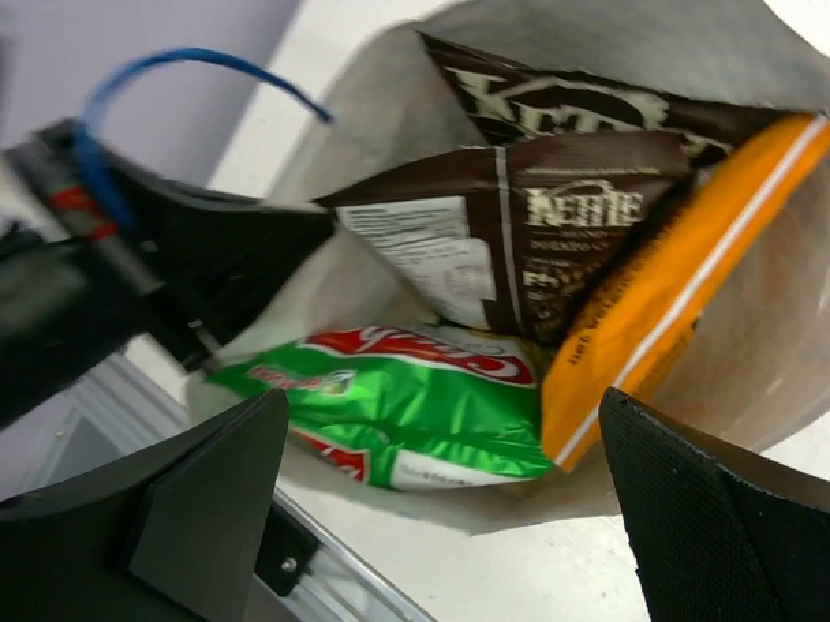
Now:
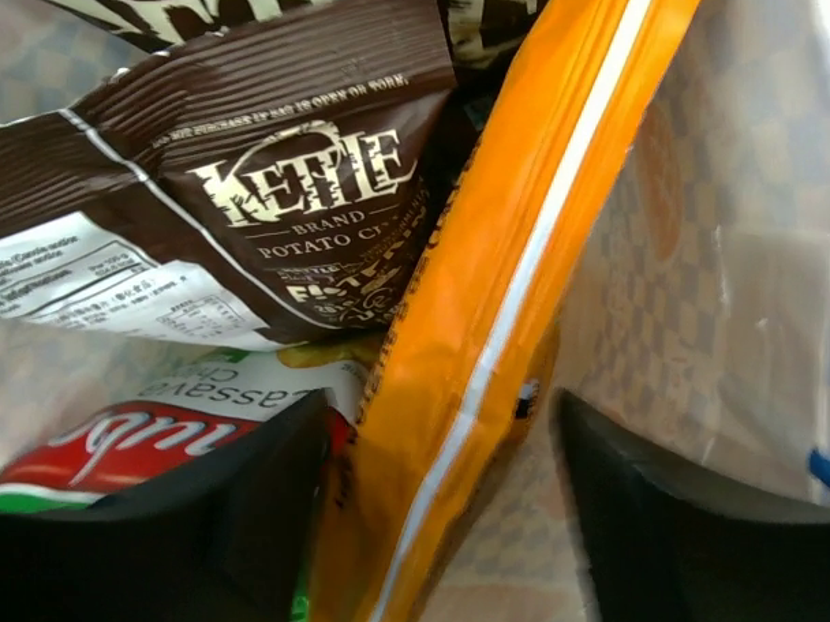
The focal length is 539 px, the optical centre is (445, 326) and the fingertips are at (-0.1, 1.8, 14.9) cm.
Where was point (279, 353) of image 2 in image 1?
[467, 330]
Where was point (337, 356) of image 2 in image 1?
[509, 338]
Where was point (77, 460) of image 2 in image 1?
[355, 342]
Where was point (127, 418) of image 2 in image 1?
[387, 328]
